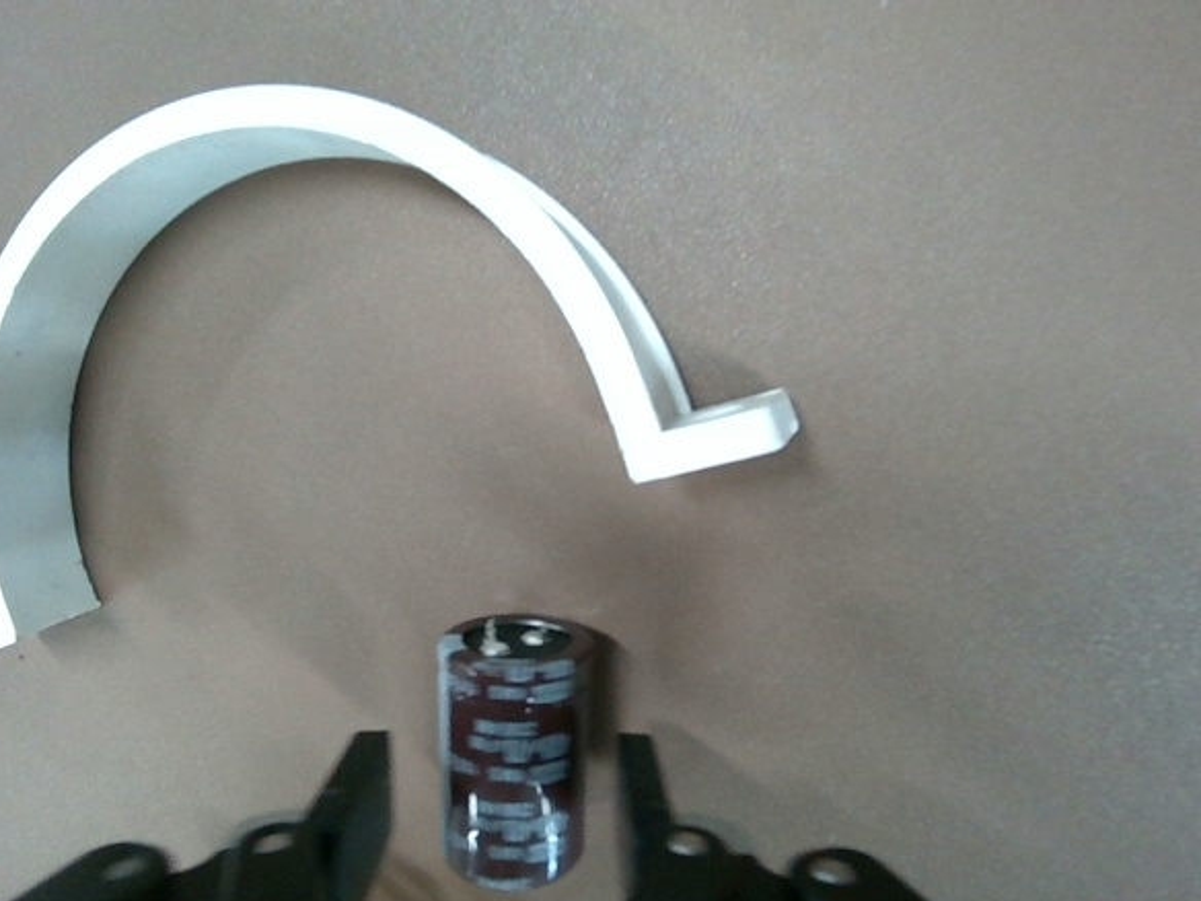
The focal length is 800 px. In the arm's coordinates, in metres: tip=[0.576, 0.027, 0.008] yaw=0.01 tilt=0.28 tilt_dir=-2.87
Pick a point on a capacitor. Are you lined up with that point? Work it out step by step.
Capacitor: pixel (519, 751)
Where the gripper would land: (499, 803)
Error right in the picture ≈ 0.009 m
Error up in the picture ≈ 0.019 m
Picture right, in the arm's axes = (cos(yaw), sin(yaw)) = (cos(0.01), sin(0.01)) = (1.000, 0.010)
Picture up, in the arm's axes = (-sin(yaw), cos(yaw)) = (-0.010, 1.000)
Move = error right × picture right + error up × picture up = 0.009 × (1.000, 0.010) + 0.019 × (-0.010, 1.000) = (0.009, 0.019) m
Target = tip + move = (0.576, 0.027) + (0.009, 0.019) = (0.585, 0.046) m
Length of the move = √(0.009² + 0.019²) = 0.021 m
Lined up (within 0.02 m)? 0.021 ≥ 0.02, so no
